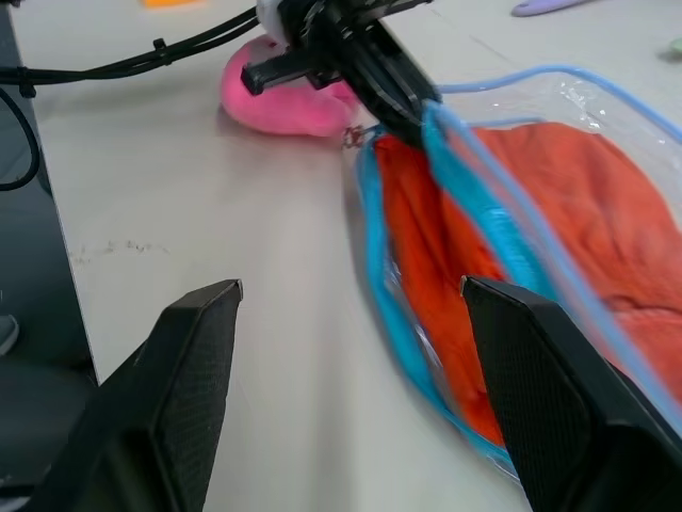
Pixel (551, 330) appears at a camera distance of 69 mm.
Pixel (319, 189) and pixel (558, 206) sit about 134 mm from each other.
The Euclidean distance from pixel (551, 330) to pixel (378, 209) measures 166 mm.
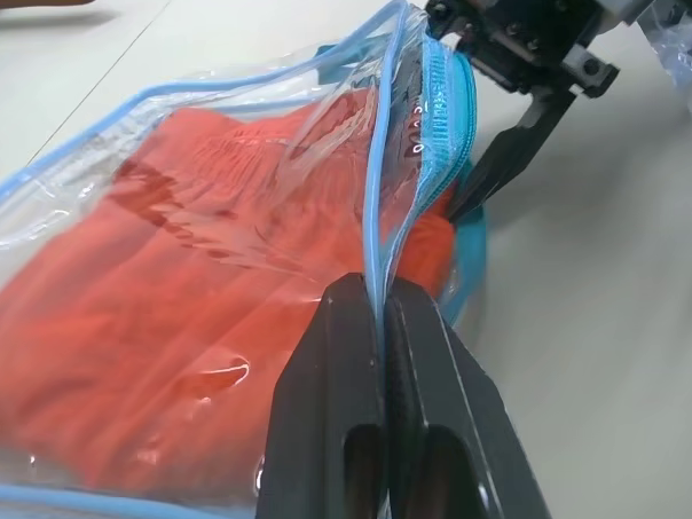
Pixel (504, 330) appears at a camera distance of 161 mm.
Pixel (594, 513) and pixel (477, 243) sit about 97 mm from each other.
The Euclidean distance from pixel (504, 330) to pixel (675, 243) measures 80 mm.
